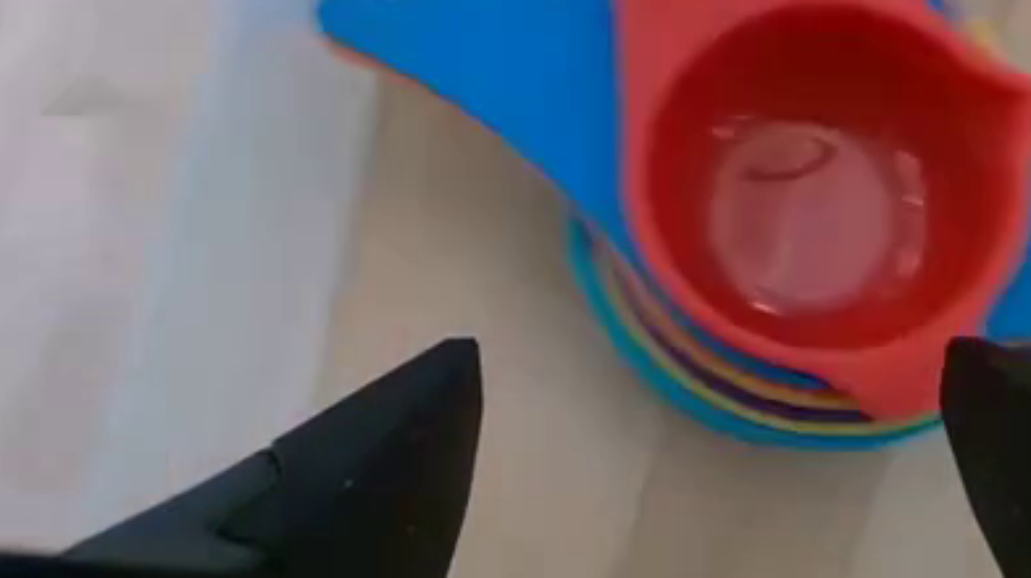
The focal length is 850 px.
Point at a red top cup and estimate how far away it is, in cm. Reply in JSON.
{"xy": [829, 132], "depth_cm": 15.0}
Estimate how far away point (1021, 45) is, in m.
0.217
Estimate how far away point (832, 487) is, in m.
0.184
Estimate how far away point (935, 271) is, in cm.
13.7
